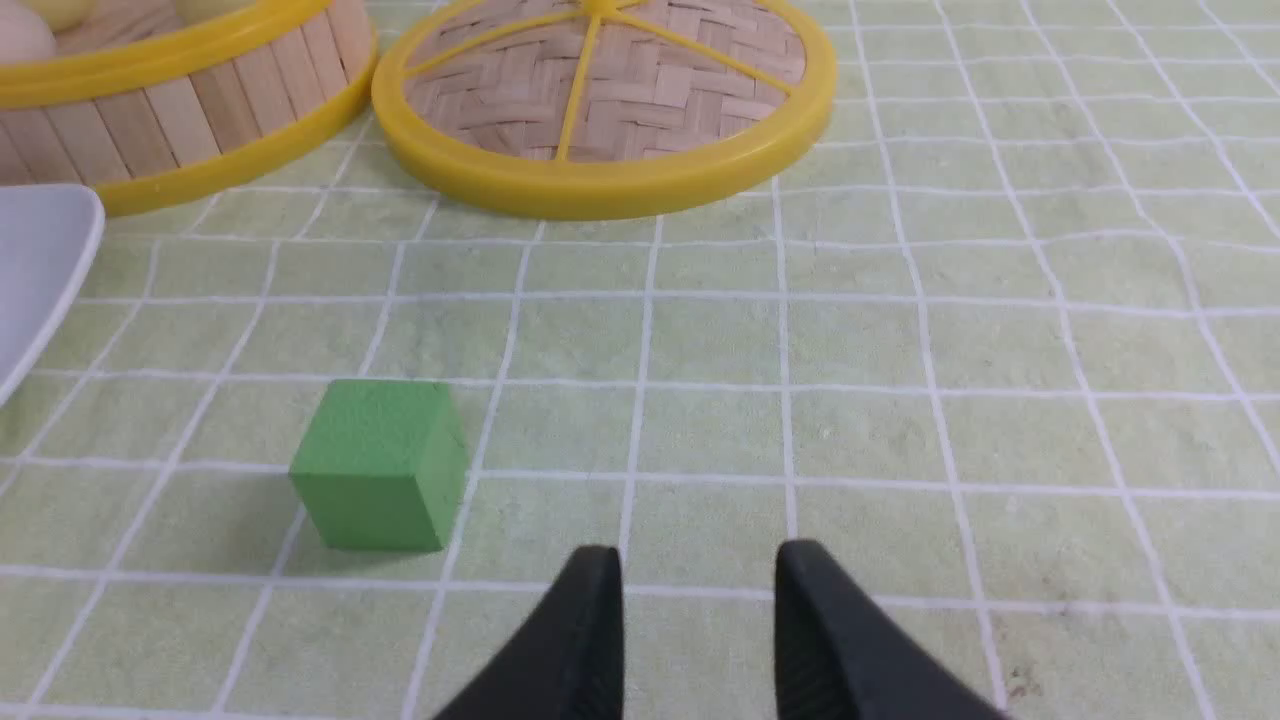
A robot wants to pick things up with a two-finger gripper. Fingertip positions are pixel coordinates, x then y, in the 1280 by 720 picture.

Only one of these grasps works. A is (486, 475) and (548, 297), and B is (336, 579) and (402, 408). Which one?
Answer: B

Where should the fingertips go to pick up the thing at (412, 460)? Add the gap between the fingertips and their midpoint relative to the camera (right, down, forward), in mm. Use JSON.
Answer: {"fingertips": [[369, 613], [460, 387]], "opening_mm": 83, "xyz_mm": [-70, 33, 268]}

